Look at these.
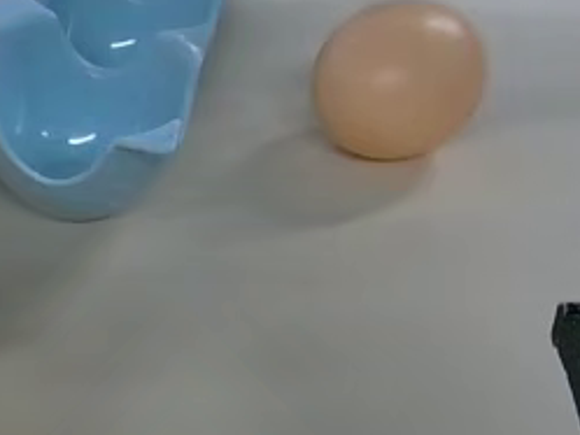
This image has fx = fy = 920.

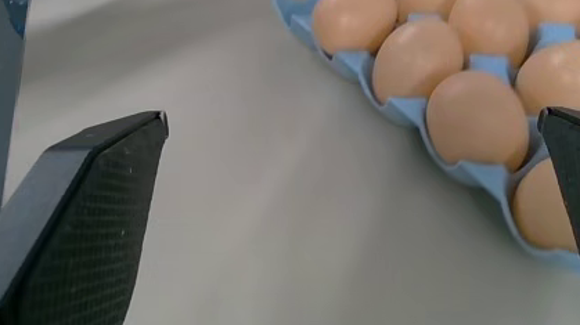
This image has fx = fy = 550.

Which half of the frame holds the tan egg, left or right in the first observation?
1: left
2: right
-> 2
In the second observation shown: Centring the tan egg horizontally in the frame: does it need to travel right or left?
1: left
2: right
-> 1
